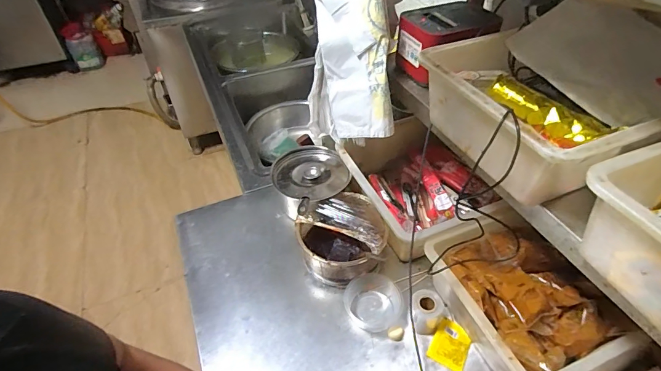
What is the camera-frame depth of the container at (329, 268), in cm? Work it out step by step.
Edges: (303, 260), (382, 219)
True size across the line of sight ~ 17.9 cm
Size in the image = sqrt((382 - 303)**2 + (260 - 219)**2) = 89 px
Focal length ~ 380 px
Depth = focal length * true size / size in the image = 380 * 17.9 / 89 = 76.4 cm
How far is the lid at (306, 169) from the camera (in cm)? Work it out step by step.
Edges: (270, 173), (350, 173)
True size across the line of sight ~ 17.9 cm
Size in the image = 350 - 270 = 80 px
Depth = focal length * true size / size in the image = 380 * 17.9 / 80 = 85.0 cm
